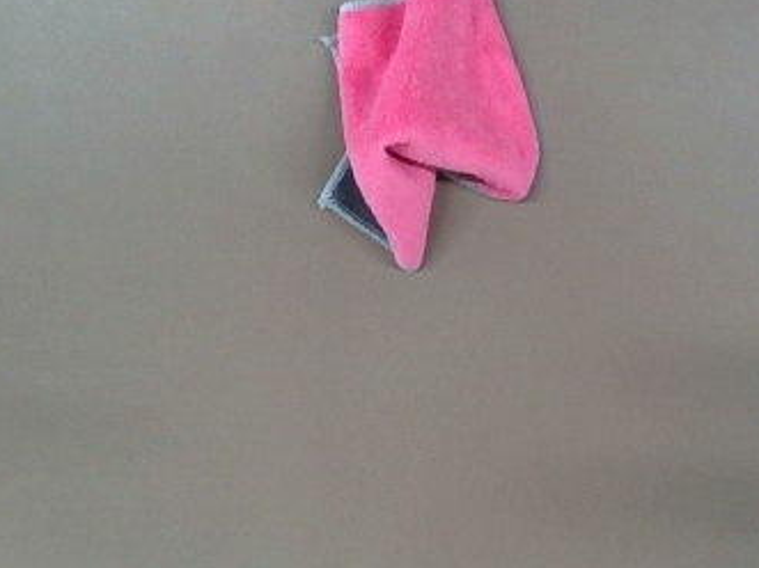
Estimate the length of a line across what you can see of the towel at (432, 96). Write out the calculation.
Real size ≈ 11.5 cm
Edges: (342, 127), (518, 67)
Size in the image = √((518 − 342)² + (127 − 67)²) = 186 px
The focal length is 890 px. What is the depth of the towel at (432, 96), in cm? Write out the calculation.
Distance = focal length × real size ÷ size in the image = 890 × 11.5 ÷ 186 = 55.0 cm
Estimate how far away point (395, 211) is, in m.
0.538
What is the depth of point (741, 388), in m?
0.601
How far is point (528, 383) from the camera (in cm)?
60.1
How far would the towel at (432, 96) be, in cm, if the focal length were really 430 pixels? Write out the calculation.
Distance = focal length × real size ÷ size in the image = 430 × 11.5 ÷ 186 = 26.6 cm
